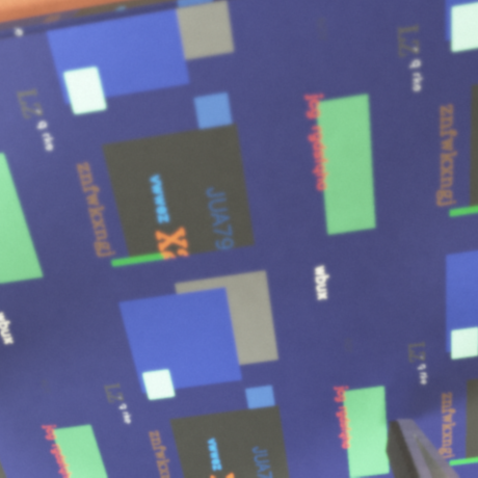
Input: what in-plane offset gets the end effector aligned with the book at column 212, row 234 in the wrist cam view
A) right by 1.2 cm, down by 3.7 cm
B) right by 1.2 cm, up by 3.7 cm
Output: B
Input: Under 3.6 cm from my fingertips to the point at column 214, row 466?
A) No
B) Yes
Output: B
Input: Hey, is the point at column 327, row 317 within 9 cm of your fingertips right now?
A) No
B) Yes
Output: B
Input: What move in the gripper's own frame would carry the fingertips to the point at column 109, row 375 (cm)?
Output: left by 0.6 cm, up by 0.9 cm, forward by 0.5 cm
Input: Find the depth of the book at column 212, row 234.
A) 19.1 cm
B) 10.4 cm
Output: B
